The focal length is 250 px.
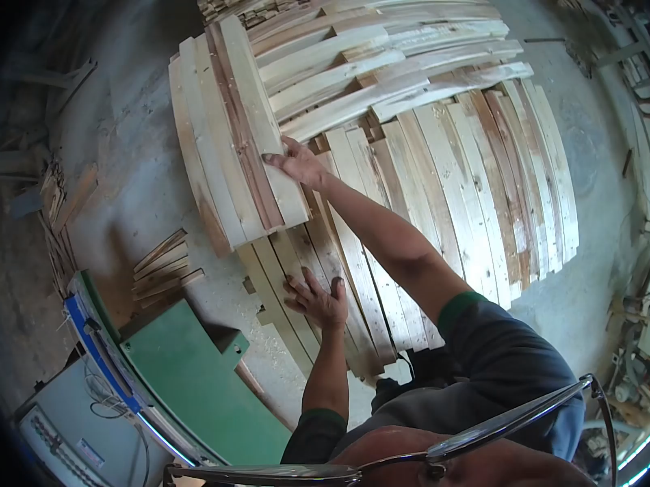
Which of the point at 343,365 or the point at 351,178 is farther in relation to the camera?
the point at 351,178

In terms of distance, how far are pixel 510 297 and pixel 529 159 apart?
42.2cm

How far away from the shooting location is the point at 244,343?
1370mm

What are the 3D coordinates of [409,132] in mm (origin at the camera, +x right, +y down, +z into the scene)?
(202, -270, 534)

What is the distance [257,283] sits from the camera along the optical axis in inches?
25.40

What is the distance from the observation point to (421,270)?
336 millimetres

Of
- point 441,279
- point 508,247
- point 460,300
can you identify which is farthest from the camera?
point 508,247

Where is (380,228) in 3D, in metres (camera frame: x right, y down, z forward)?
(0.085, -0.023, 0.381)

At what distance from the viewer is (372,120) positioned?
58.3 cm

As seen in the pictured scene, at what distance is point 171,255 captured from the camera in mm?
1382

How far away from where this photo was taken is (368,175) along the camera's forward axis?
56.4 centimetres

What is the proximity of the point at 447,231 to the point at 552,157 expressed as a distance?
46.6 cm

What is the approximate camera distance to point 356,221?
0.413 metres

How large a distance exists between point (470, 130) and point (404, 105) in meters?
0.187

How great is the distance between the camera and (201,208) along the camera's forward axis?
529 mm

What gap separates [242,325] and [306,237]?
1068mm

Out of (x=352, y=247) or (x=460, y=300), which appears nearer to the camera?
(x=460, y=300)

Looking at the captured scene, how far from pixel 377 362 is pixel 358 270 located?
0.987 feet

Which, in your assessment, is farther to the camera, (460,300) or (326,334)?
(326,334)

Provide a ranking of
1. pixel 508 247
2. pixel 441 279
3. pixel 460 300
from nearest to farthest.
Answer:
pixel 460 300
pixel 441 279
pixel 508 247

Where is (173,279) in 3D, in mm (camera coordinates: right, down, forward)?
(-999, 237, 1408)

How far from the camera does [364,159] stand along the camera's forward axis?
0.557 meters

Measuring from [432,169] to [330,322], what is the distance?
45.1 cm
